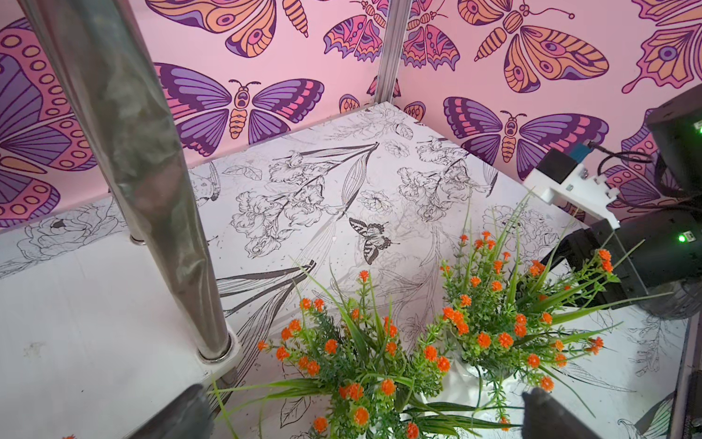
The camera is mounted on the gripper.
Need depth of pixel 700,156 from the camera. Use a full sentence. -> Relative to the camera, pixel 700,156 sits at a depth of 8.5 inches.
how far is it pixel 142,350 to pixel 275,321
Use a full sentence. -> The distance from pixel 142,350 to pixel 275,321 is 5.3 inches.
Estimate the distance from the camera to pixel 384,133. Use a full sentence. -> Measured from the camera, pixel 384,133 is 28.2 inches away.
